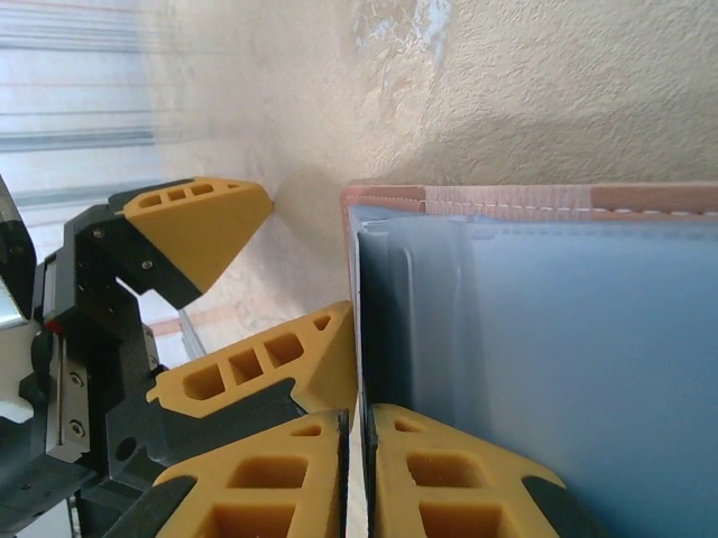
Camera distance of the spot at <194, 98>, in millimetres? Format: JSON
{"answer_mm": 318}
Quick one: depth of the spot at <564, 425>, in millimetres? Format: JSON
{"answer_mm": 69}
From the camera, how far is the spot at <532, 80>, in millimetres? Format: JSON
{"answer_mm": 82}
